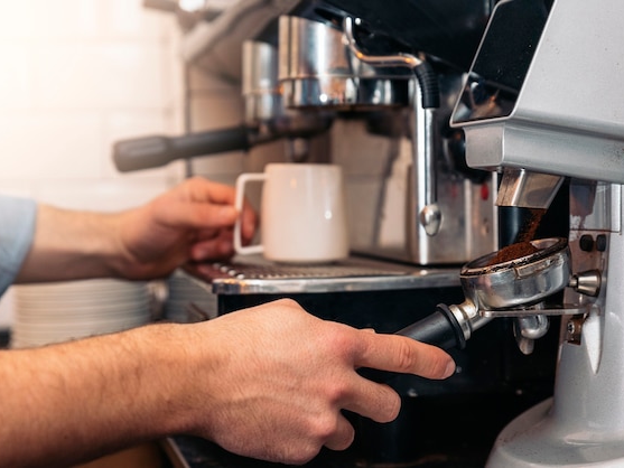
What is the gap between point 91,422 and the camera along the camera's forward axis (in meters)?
0.45

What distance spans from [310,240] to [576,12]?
0.34 metres

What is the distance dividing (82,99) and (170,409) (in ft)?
3.24

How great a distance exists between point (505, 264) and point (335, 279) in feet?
0.48

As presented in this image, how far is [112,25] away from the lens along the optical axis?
1.38m

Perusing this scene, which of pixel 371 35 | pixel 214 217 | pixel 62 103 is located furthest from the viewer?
pixel 62 103

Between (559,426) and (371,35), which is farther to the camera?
(371,35)

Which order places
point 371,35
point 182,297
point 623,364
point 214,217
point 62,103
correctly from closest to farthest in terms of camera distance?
point 623,364 → point 371,35 → point 214,217 → point 182,297 → point 62,103

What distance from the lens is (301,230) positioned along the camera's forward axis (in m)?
0.73

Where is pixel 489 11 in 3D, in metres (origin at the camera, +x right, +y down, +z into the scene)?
(0.10, -0.13, 0.53)

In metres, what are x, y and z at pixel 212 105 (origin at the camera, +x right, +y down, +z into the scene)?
(-0.13, -0.17, 1.24)

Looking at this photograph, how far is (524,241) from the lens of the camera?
518 millimetres

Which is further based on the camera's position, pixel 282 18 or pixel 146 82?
pixel 146 82

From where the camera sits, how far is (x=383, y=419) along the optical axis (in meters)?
0.50

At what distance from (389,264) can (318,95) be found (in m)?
0.14

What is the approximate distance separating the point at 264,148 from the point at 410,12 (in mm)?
549

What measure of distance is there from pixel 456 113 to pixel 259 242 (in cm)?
56

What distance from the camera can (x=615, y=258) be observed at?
0.48 meters

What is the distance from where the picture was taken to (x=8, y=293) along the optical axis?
1.36 metres

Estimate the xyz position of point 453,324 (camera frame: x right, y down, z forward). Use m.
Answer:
(0.07, 0.05, 0.48)

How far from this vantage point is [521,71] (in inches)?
17.6

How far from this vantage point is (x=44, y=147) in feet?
4.49

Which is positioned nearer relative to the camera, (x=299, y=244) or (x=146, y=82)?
(x=299, y=244)
